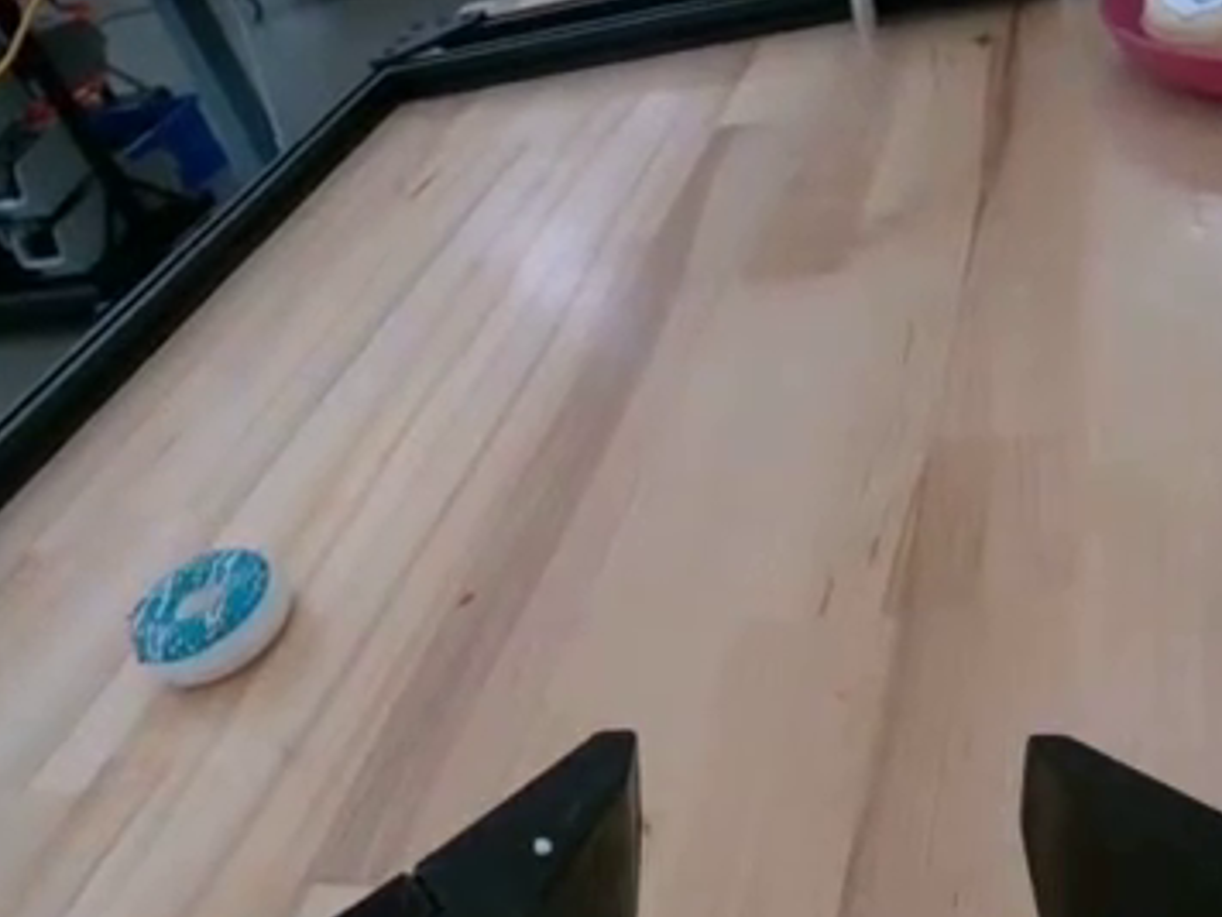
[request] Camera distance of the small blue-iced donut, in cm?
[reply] 33.6 centimetres
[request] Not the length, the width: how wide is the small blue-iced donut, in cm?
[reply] 4.6 centimetres
